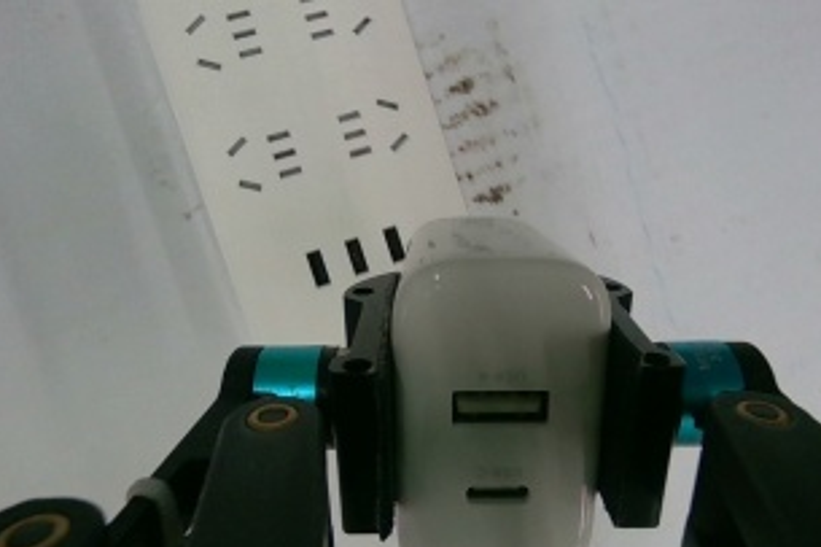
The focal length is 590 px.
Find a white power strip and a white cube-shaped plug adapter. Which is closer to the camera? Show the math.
White power strip: at (292, 74), depth ≈ 19.9 cm
White cube-shaped plug adapter: at (502, 308), depth ≈ 8.5 cm
Comparison: 8.5 < 19.9
Answer: white cube-shaped plug adapter
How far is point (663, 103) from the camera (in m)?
0.253
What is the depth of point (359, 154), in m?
0.203
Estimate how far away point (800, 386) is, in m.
0.270
